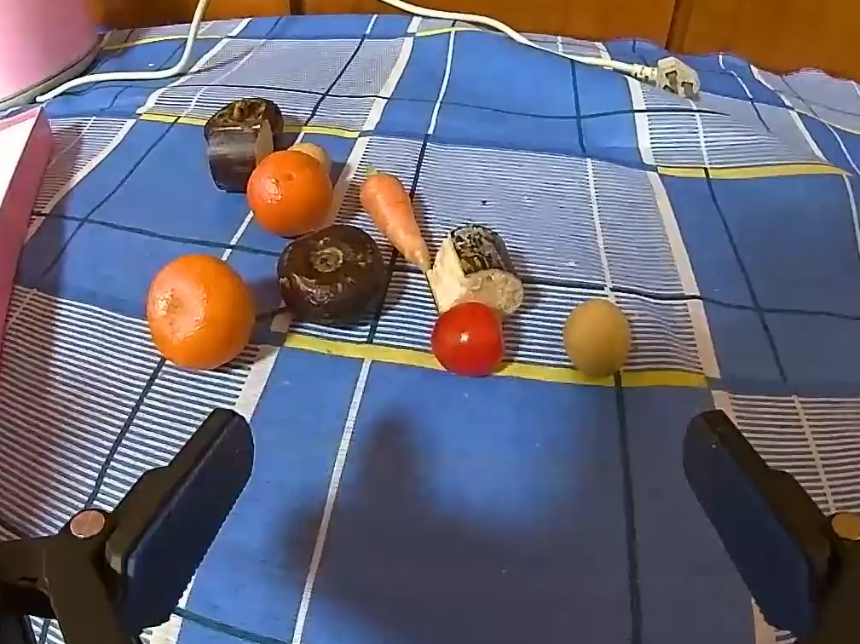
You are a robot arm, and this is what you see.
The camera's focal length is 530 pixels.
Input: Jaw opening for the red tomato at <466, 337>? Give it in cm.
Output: 2.4
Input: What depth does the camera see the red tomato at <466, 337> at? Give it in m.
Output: 0.174
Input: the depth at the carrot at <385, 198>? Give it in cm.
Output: 23.7
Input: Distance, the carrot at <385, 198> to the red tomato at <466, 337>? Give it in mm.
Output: 91
